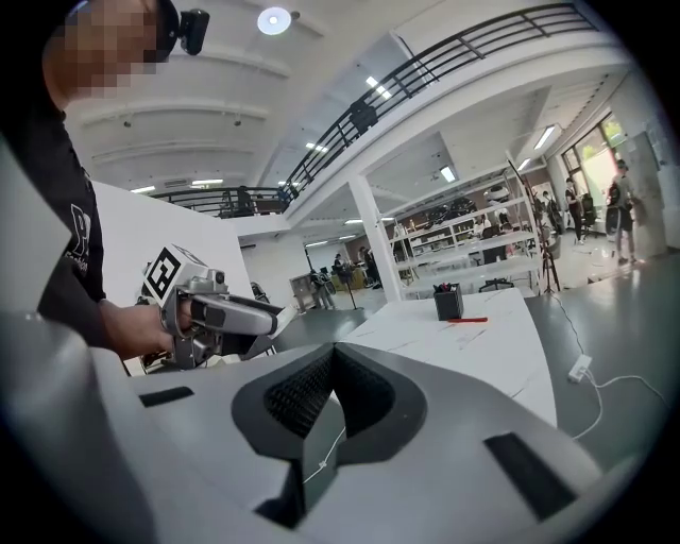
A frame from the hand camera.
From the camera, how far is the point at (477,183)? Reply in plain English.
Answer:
Roughly 1.72 m from the viewpoint.
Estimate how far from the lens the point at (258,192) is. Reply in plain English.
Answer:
4.04 m from the camera.
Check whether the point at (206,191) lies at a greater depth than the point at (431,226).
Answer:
yes
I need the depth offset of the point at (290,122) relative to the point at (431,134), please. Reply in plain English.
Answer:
About 1.33 m.
